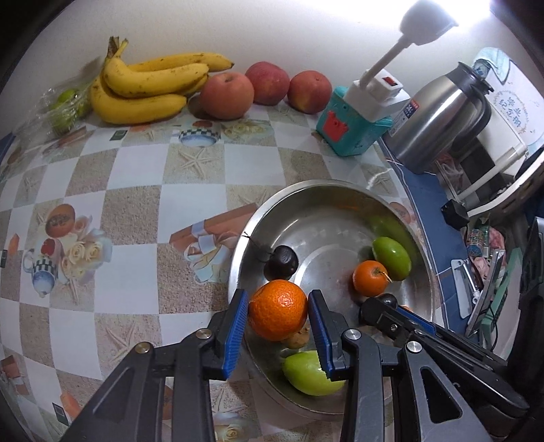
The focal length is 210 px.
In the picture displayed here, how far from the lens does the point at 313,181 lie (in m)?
0.201

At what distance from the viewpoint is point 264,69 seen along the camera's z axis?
24.2 centimetres

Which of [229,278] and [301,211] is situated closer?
[229,278]

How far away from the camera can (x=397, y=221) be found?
0.742 feet

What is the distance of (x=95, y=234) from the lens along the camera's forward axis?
14.8 cm

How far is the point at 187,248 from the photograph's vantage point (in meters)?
0.174

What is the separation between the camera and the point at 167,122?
223mm

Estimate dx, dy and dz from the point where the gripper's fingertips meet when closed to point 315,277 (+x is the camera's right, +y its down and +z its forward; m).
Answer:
(0.039, 0.003, 0.069)

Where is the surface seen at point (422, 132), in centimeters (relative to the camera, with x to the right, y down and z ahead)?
(28.6, -20.9, 29.3)

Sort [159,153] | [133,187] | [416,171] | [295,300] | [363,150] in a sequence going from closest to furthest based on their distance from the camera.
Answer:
[295,300]
[133,187]
[159,153]
[363,150]
[416,171]

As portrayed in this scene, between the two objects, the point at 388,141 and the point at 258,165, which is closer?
the point at 258,165

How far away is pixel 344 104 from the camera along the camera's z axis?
224mm

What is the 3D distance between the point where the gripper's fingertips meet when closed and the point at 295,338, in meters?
0.050

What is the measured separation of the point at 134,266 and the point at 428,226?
0.425 meters

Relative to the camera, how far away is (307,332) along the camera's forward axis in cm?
15.5

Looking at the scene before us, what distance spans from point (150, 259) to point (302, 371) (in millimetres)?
156

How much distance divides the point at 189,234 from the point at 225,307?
72 millimetres

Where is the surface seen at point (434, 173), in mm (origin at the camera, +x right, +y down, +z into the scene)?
(414, -172, 408)

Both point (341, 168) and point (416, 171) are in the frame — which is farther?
point (416, 171)

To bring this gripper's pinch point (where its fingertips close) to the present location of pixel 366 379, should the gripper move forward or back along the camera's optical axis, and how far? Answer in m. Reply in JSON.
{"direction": "back", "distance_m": 0.080}

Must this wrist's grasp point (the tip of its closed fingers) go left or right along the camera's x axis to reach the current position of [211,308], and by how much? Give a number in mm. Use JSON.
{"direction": "left", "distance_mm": 53}

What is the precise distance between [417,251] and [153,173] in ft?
1.056

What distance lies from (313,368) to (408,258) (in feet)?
0.523

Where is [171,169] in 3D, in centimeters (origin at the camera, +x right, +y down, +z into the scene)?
(-11.2, -7.5, 19.6)

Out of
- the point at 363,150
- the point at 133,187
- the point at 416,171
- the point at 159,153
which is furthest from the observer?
the point at 416,171

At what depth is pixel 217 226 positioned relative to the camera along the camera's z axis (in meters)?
0.190

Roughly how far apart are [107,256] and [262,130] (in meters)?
0.243
